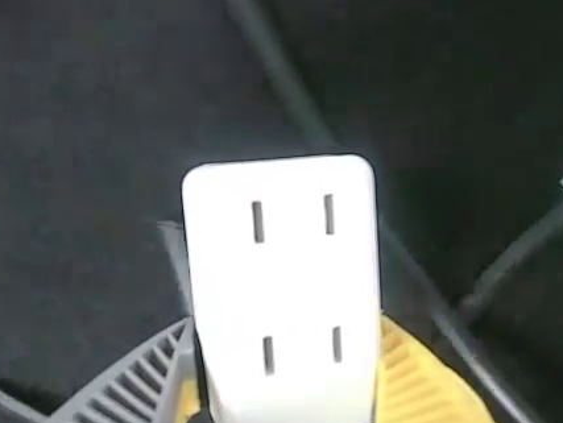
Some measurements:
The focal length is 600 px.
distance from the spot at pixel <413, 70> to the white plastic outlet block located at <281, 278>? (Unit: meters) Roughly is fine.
roughly 0.06 m
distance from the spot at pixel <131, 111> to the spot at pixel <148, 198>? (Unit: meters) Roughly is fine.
roughly 0.02 m
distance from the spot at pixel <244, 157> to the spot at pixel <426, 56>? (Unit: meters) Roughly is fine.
roughly 0.04 m
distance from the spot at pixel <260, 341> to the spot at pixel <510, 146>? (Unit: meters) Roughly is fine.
roughly 0.07 m
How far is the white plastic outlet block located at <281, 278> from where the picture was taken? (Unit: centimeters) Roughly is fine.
The camera is 10 cm from the white plastic outlet block located at <281, 278>.
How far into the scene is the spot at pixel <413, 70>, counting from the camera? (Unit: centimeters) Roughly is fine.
Approximately 13 cm.
